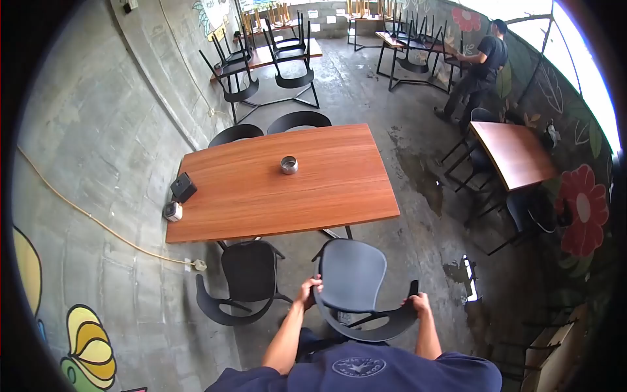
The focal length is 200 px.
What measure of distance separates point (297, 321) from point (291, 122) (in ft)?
3.56

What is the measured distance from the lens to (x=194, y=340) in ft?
2.49

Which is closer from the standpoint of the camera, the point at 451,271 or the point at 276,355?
the point at 276,355

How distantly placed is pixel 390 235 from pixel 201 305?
141.9cm

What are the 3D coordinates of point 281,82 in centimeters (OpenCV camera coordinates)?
(-38.9, -123.4, 180.9)

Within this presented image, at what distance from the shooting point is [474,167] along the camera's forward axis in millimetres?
1360

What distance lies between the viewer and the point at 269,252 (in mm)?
1092

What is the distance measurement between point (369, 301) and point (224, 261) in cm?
82.9

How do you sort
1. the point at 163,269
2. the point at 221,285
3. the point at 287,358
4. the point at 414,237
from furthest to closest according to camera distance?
the point at 414,237 → the point at 221,285 → the point at 163,269 → the point at 287,358

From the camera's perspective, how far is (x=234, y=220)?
897mm

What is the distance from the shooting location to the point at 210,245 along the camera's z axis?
128.2 cm

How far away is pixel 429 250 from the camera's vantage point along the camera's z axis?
146.0 cm

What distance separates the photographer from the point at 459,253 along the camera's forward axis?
1.43m

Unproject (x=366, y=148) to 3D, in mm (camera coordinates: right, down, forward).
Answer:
(252, -276, 1014)

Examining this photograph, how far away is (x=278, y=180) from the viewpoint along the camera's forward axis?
94.9 cm

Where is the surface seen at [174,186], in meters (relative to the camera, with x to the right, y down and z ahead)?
(-0.794, -0.075, 0.892)

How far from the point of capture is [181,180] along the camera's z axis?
2.954ft

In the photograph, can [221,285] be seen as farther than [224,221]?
Yes

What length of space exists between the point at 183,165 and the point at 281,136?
69.3 centimetres

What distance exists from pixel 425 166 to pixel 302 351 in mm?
1931

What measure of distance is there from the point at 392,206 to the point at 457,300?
126.1cm

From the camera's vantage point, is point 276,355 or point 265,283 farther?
point 265,283

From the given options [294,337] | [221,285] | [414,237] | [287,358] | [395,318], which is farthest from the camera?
[414,237]
